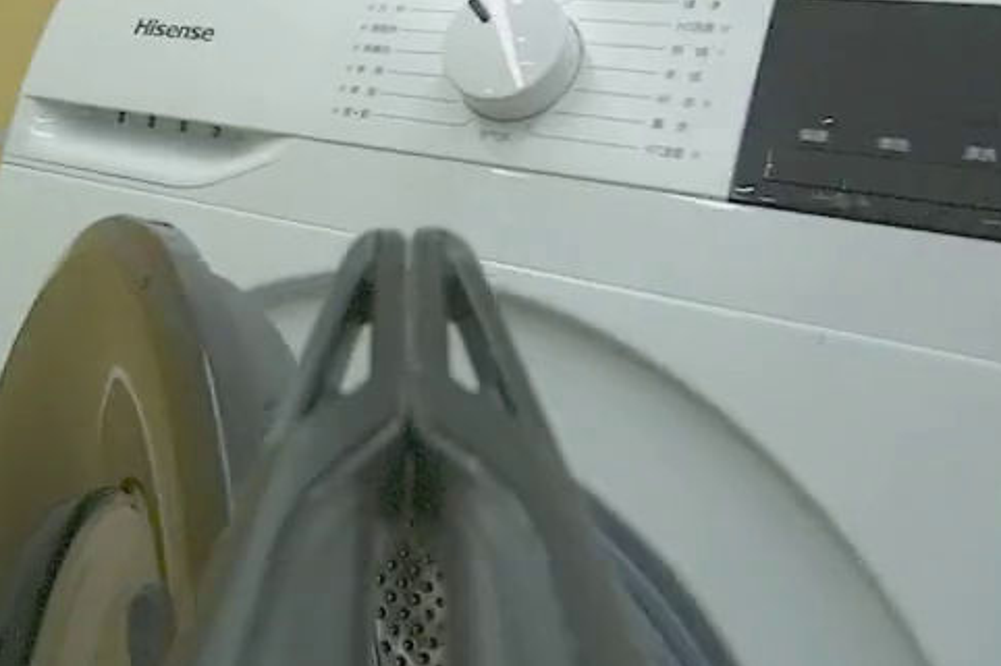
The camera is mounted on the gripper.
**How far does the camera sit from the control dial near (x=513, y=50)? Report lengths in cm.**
Looks like 44.3 centimetres.

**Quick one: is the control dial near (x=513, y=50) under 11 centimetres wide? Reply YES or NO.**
YES

